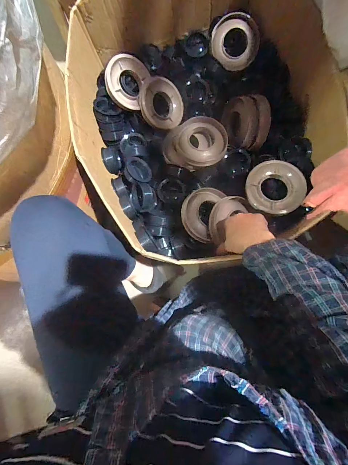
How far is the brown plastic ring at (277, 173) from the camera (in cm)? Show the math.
Edges: (245, 188), (307, 188)
Actual span ≈ 13.7 cm
Span in the image = 307 - 245 = 62 px
Focal length ≈ 250 px
Distance = focal length · actual span / span in the image = 250 · 13.7 / 62 = 55.2 cm
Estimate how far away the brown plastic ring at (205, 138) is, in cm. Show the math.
Edges: (174, 140), (228, 140)
Actual span ≈ 13.5 cm
Span in the image = 228 - 174 = 54 px
Distance = focal length · actual span / span in the image = 250 · 13.5 / 54 = 62.5 cm
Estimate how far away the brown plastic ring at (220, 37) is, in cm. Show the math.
Edges: (235, 11), (235, 71)
Actual span ≈ 15.8 cm
Span in the image = 71 - 11 = 60 px
Distance = focal length · actual span / span in the image = 250 · 15.8 / 60 = 65.8 cm
